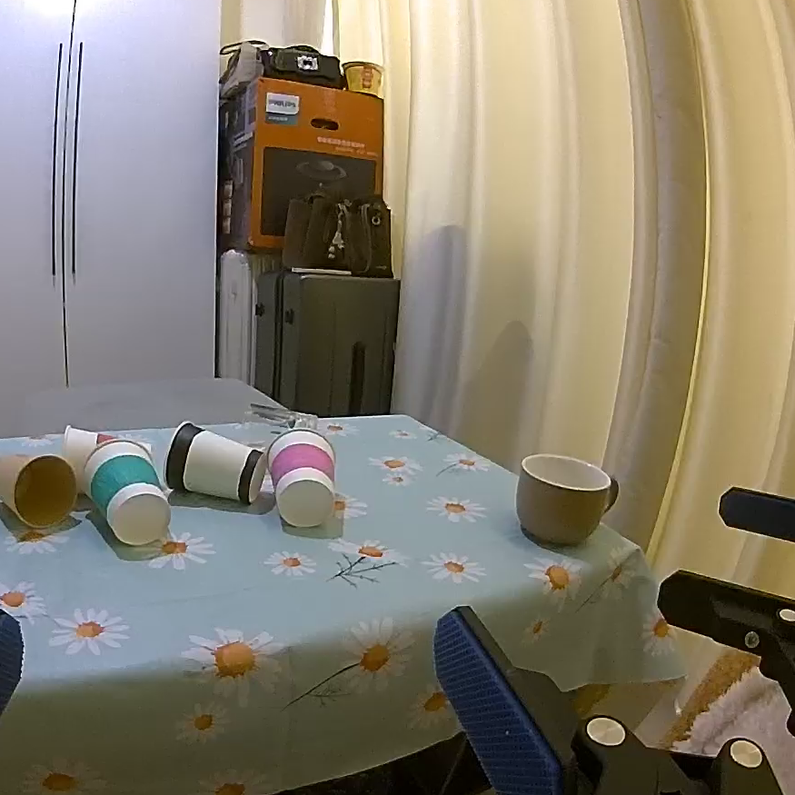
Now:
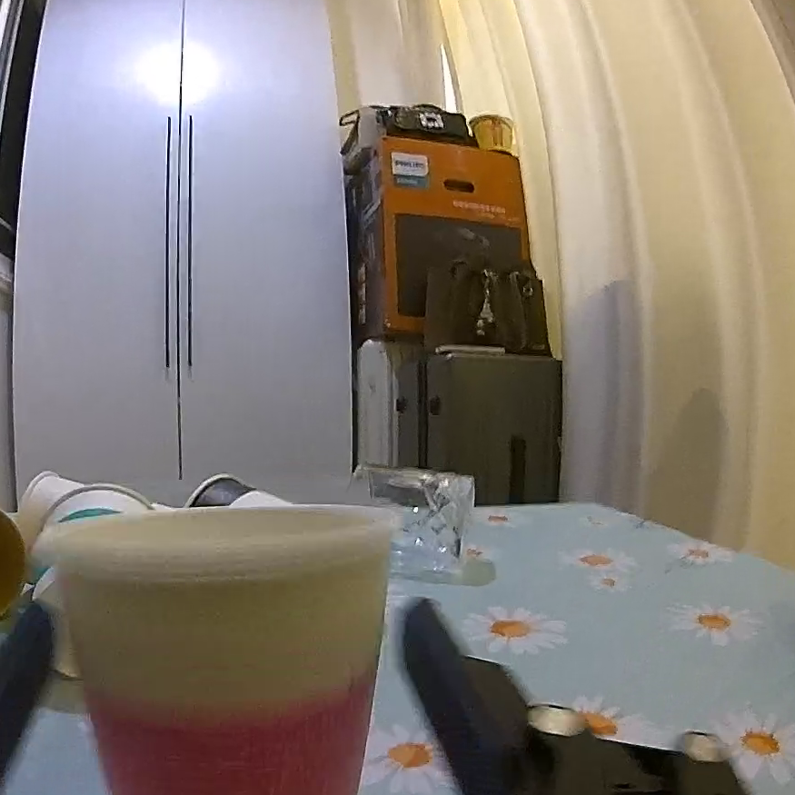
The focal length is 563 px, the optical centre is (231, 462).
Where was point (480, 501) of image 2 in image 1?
[326, 394]
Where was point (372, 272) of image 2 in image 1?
[239, 192]
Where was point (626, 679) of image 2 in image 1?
[393, 533]
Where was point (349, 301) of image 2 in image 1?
[215, 212]
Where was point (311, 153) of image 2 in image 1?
[191, 81]
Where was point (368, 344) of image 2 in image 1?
[231, 253]
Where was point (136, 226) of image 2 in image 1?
[26, 147]
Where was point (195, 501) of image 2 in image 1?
[168, 443]
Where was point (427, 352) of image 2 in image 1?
[284, 269]
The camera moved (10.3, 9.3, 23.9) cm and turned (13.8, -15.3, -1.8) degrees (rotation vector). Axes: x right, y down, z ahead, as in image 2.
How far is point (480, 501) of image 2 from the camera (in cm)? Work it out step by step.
Match in image 1: (326, 394)
Lens distortion: too large to triangulate
Estimated depth ~ 112.6 cm
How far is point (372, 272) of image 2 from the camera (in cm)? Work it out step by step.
Match in image 1: (239, 192)
Lens distortion: too large to triangulate
Estimated depth ~ 143.0 cm
